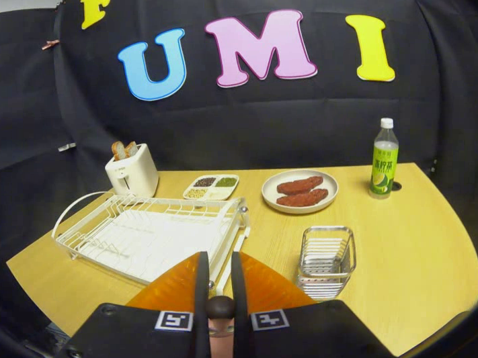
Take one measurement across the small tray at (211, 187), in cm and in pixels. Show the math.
Physical span ≈ 15.0 cm
Endpoints: (187, 187), (236, 187)
Apparent span = 236 − 187 = 49 px
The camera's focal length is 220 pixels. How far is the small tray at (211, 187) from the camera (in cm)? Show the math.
Depth = focal length × physical span ÷ apparent span = 220 × 15.0 ÷ 49 = 67.3 cm
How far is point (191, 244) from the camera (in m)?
0.431
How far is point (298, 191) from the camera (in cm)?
52.4
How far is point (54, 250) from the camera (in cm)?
44.8
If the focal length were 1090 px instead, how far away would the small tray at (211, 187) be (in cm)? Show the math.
Depth = focal length × physical span ÷ apparent span = 1090 × 15.0 ÷ 49 = 333.7 cm
